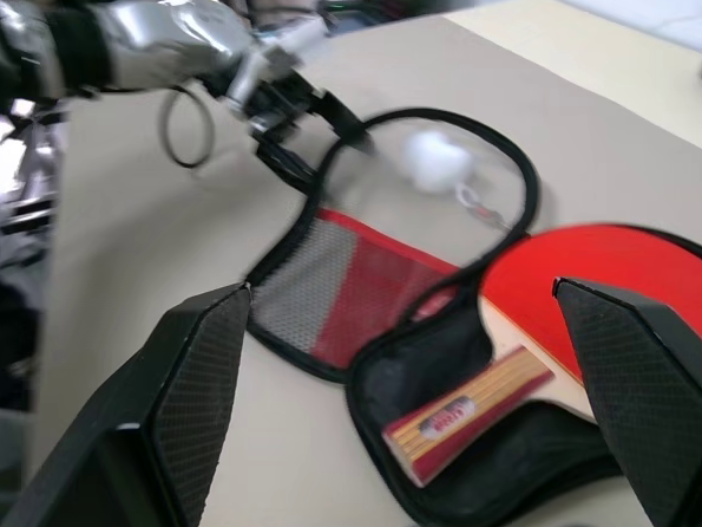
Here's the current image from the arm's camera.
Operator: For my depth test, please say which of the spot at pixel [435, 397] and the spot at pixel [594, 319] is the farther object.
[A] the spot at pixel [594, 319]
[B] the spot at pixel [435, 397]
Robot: B
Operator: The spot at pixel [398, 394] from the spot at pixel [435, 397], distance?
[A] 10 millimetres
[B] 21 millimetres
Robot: B
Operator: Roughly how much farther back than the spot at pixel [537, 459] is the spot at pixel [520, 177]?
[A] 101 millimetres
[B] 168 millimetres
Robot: B
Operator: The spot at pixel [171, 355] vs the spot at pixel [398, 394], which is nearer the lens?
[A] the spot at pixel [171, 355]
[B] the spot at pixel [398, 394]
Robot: A
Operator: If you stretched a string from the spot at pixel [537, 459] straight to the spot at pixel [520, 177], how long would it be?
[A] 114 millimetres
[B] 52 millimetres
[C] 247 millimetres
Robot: C
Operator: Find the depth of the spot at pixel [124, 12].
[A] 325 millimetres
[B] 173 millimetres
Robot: A
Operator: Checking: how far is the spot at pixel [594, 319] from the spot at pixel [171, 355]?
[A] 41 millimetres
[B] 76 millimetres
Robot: B
